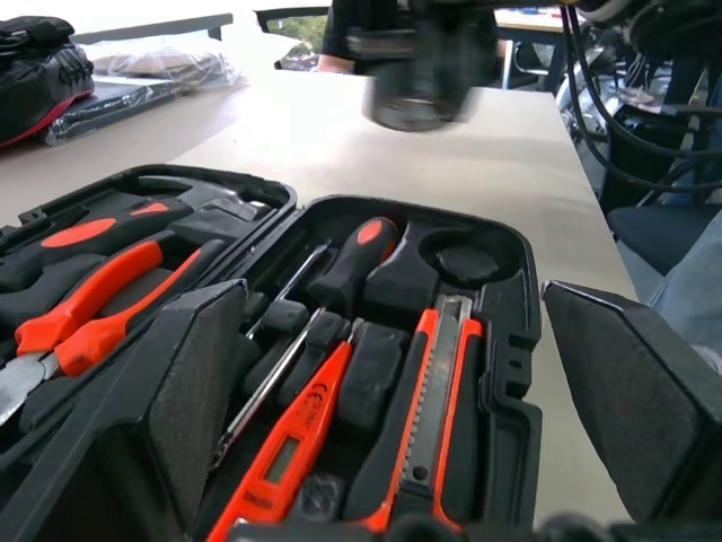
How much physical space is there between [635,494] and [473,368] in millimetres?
116

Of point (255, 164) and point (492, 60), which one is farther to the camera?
point (255, 164)

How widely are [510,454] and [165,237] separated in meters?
0.211

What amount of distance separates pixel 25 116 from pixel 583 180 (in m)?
0.529

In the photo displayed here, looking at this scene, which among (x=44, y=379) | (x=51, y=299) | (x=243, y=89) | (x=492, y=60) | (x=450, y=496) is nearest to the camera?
(x=450, y=496)

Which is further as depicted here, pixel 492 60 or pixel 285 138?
pixel 285 138

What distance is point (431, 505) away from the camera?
0.452 ft

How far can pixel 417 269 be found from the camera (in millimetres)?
241

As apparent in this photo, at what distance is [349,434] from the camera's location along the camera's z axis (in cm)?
16.7

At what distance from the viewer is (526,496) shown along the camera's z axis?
13.2 cm

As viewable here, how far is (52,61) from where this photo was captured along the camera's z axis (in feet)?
1.485

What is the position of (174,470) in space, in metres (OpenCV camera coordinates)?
(-0.027, 0.029, 0.063)

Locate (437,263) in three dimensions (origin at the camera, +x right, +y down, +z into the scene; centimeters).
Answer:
(4.4, -0.4, 25.9)

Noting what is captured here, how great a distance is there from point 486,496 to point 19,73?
519 millimetres

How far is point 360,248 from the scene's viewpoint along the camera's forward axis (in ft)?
0.826

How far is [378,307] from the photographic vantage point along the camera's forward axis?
226mm

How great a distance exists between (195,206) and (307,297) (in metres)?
0.121

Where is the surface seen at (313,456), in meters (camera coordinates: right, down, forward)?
(-0.016, 0.065, 0.155)

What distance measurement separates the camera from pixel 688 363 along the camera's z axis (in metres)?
0.065

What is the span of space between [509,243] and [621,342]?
0.643ft

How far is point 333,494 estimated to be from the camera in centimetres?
14.4

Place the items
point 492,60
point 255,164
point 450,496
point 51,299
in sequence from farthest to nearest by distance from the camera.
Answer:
point 255,164 > point 492,60 > point 51,299 > point 450,496

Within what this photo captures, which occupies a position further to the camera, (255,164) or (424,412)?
(255,164)
